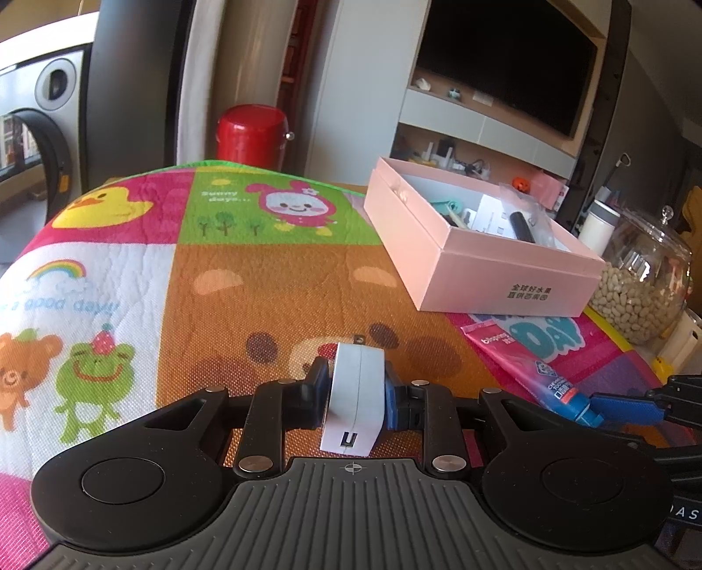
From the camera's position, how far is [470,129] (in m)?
1.731

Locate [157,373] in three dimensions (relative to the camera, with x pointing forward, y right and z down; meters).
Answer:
(0.141, -0.098, 0.043)

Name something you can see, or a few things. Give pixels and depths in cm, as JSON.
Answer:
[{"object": "colourful mat", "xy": [272, 280], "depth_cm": 23.0}, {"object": "white charger", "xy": [353, 397], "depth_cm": 11.1}, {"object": "open pink box", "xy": [478, 267], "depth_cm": 22.1}]

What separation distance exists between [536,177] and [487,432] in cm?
287.6

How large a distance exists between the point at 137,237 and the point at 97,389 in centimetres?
15.9

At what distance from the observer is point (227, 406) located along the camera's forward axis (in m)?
0.086

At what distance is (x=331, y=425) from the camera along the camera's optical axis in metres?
0.107

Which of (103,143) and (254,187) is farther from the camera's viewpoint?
(103,143)

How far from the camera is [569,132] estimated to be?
79.74 inches

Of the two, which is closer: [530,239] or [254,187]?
[530,239]

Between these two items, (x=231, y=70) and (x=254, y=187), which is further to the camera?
(x=231, y=70)

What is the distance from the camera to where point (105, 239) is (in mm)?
220

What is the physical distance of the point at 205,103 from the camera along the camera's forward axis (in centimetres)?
88.2

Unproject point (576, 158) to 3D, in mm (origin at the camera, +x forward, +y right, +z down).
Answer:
(2115, 1872, -1081)

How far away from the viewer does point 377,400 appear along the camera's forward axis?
111 millimetres

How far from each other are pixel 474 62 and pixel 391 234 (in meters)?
1.951

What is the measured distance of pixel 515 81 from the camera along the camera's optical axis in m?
1.679

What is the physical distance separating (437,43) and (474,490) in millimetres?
2013
